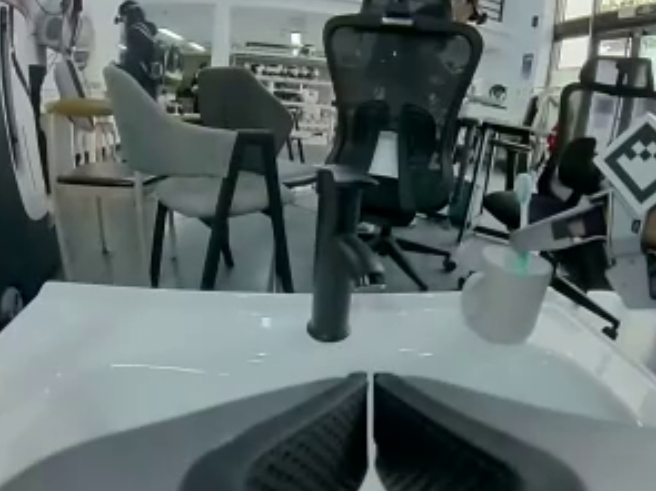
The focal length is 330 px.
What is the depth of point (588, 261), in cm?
30.8
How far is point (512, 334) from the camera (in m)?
0.340
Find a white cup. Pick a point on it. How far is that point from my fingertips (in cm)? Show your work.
Where the fingertips would meet: at (384, 359), depth ≈ 11.0 cm
White cup: at (503, 298), depth ≈ 33.3 cm
Ahead = object depth - fingertip depth = 33.3 - 11.0 = 22.3 cm
Right of the fingertips ≈ 14.2 cm
Down from the fingertips ≈ 4.6 cm
Distance = sqrt(ahead^2 + right^2 + down^2) = sqrt(22.3^2 + 14.2^2 + 4.6^2) = 26.8 cm
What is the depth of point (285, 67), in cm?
550.5
